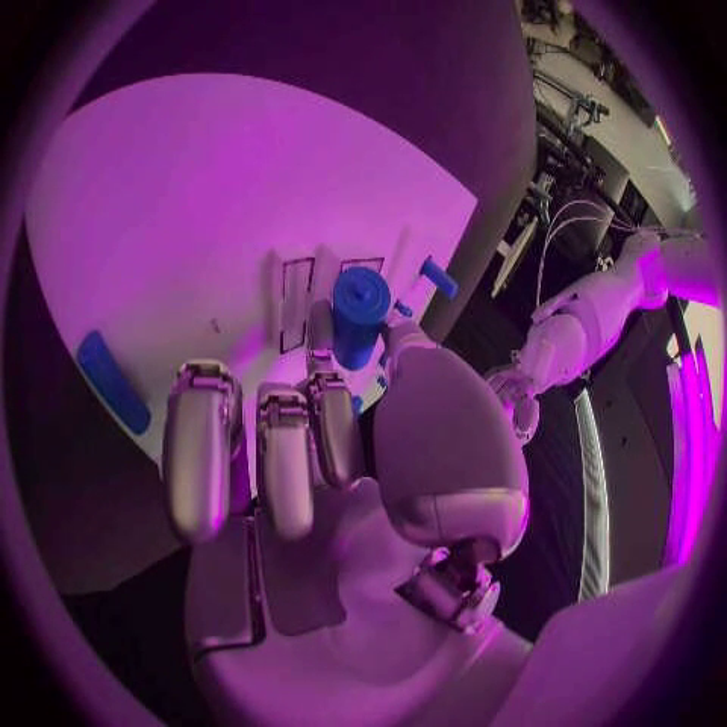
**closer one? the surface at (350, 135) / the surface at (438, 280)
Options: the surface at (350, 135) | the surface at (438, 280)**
the surface at (350, 135)

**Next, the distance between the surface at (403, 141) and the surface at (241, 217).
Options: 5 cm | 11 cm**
11 cm

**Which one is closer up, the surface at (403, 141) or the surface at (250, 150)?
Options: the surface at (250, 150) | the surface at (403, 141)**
the surface at (250, 150)

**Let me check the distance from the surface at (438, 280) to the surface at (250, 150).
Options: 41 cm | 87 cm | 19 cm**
19 cm

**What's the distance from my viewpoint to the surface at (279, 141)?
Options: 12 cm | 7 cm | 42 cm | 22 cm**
7 cm

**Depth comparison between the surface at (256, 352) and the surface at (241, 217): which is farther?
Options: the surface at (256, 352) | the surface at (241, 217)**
the surface at (256, 352)

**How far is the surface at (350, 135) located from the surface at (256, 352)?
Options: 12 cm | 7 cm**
12 cm

